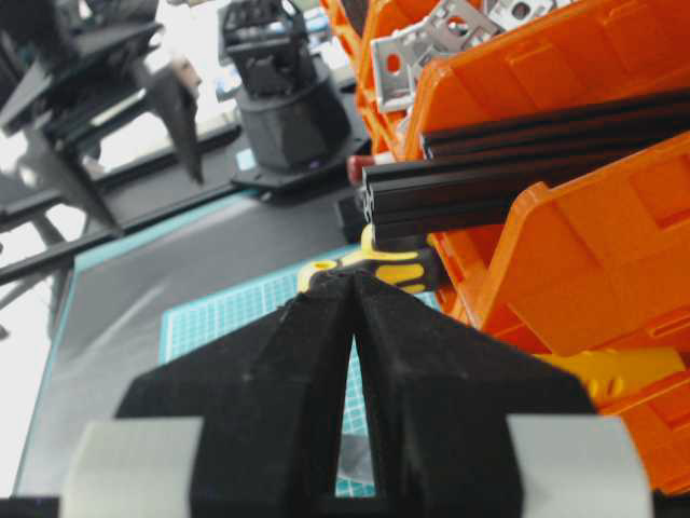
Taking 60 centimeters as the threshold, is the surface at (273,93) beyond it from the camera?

Yep.

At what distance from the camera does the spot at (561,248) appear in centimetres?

19.3 centimeters.

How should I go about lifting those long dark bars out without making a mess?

Grip one bar at a time near its middle and lift it slowly so the others don't slide or tip.

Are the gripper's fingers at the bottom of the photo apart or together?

The gripper looks closed, with its two dark fingertips meeting together.

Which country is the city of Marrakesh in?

Morocco

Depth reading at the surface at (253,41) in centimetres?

72.8 centimeters.

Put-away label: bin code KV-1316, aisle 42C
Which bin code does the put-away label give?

The put-away label gives bin code KV-1316.

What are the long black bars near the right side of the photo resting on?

They are resting on an orange plastic bin.

